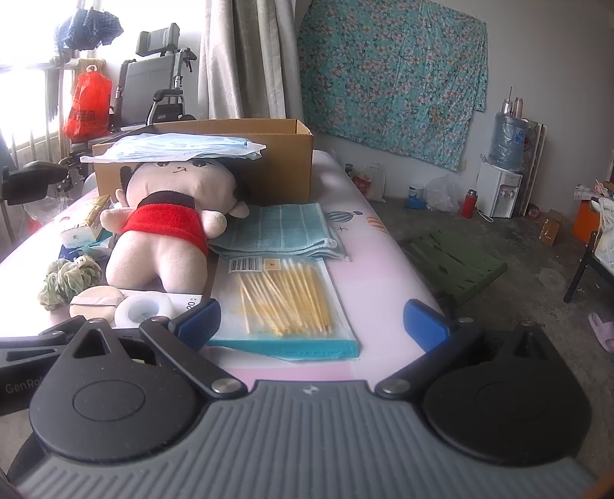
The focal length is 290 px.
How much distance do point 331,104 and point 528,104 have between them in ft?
5.51

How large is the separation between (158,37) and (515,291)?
2493mm

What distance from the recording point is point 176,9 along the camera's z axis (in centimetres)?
135.4

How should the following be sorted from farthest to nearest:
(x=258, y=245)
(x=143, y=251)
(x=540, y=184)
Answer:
(x=540, y=184) → (x=258, y=245) → (x=143, y=251)

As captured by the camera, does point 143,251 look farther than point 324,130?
No

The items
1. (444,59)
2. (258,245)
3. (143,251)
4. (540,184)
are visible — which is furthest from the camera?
(540,184)

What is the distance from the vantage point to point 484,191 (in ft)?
6.15

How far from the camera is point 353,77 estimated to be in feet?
5.18

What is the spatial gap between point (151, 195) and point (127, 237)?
0.184 ft

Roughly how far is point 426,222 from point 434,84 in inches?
37.38

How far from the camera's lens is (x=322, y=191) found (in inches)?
20.76

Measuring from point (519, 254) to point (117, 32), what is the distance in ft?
8.55

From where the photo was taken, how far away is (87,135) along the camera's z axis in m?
0.99

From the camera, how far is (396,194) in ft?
6.51

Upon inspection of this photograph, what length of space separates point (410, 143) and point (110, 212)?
75.07 inches

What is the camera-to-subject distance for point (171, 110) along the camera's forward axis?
122.8 centimetres

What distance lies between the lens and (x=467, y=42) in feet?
4.82

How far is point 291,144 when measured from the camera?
0.40 meters

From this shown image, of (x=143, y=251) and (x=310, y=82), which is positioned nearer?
(x=143, y=251)

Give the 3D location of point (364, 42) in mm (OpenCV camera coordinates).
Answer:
(333, -1207, 1477)

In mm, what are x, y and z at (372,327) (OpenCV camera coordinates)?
(51, 75, 226)

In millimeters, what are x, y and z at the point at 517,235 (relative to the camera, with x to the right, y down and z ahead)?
(1429, -8, 1618)
